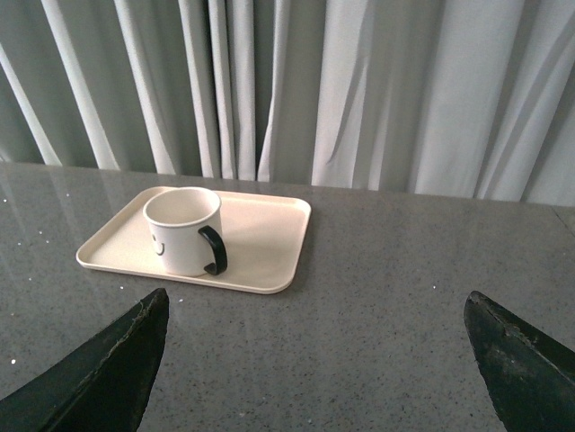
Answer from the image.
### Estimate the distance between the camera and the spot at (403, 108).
23 inches

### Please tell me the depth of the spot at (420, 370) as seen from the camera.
14 inches

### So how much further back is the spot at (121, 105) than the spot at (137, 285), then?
10 inches

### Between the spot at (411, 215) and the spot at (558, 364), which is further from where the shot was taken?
The spot at (411, 215)

